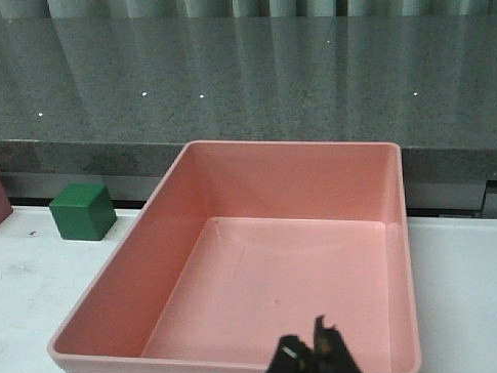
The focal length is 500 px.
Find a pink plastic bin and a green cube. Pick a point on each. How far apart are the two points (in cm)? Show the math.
Pink plastic bin: pixel (258, 238), depth ≈ 58.4 cm
Green cube: pixel (83, 209), depth ≈ 57.5 cm
Gap across the image ≈ 20.0 cm
Depth gap = 58.4 - 57.5 = 0.9 cm
Straight-line distance = √(gap across the image² + depth gap²) = √(20.0² + 0.9²) = 20.0 cm
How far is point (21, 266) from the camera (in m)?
0.565
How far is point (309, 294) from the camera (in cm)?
50.5
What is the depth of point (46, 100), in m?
0.701
